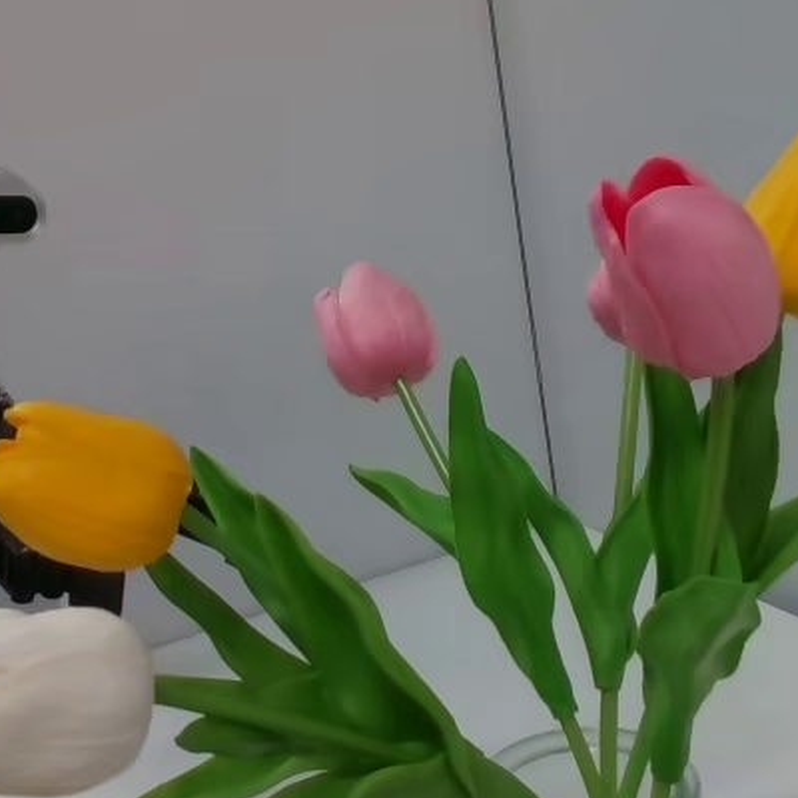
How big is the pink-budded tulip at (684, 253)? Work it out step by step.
Real size ≈ 4.2 cm
Edge pixels: (684, 164), (684, 374)
Apparent size = 374 − 164 = 210 px
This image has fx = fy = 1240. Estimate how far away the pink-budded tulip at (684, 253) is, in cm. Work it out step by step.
Depth = focal length × real size ÷ apparent size = 1240 × 4.2 ÷ 210 = 24.8 cm
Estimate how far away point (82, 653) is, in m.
0.235
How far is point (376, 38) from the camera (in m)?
0.860
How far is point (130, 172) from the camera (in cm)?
80.2
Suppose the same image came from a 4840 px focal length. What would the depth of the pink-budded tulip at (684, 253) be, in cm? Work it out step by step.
Depth = focal length × real size ÷ apparent size = 4840 × 4.2 ÷ 210 = 96.8 cm
